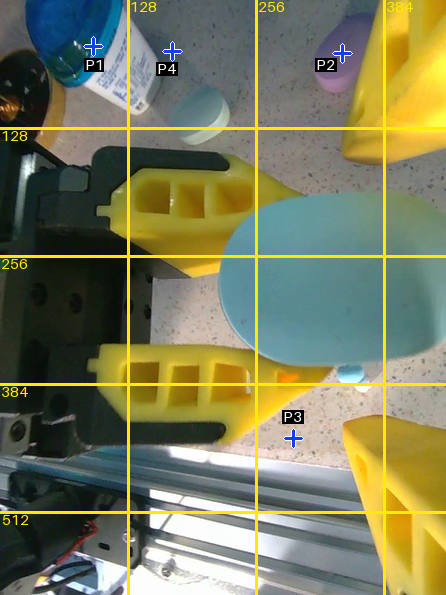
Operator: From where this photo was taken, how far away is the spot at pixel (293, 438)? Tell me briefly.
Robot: 31.9 centimeters, roughly.
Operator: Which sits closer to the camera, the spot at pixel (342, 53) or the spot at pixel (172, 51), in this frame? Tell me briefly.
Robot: Going with the spot at pixel (342, 53).
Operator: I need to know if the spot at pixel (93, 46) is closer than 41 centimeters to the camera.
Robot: Yes.
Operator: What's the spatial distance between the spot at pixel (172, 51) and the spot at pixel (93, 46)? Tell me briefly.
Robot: Somewhere around 11.8 centimeters.
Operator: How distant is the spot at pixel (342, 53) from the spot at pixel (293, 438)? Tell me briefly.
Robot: Around 32.6 centimeters.
